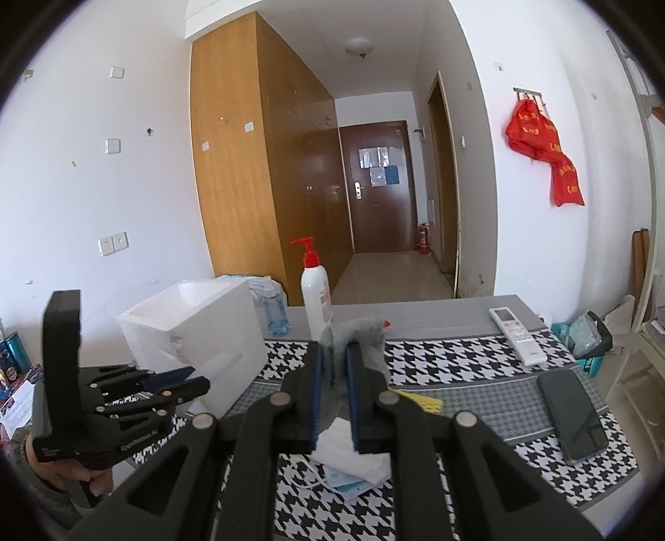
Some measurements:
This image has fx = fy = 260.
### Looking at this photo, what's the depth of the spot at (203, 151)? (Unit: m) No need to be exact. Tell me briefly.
Its depth is about 1.4 meters.

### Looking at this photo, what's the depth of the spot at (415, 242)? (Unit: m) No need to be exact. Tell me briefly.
Its depth is about 3.8 meters.

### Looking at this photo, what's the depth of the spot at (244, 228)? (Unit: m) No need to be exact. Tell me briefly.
Its depth is about 1.6 meters.

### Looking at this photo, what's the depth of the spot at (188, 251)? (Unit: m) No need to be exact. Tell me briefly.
Its depth is about 1.5 meters.

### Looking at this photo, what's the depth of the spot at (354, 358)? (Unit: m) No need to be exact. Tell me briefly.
Its depth is about 0.1 meters.

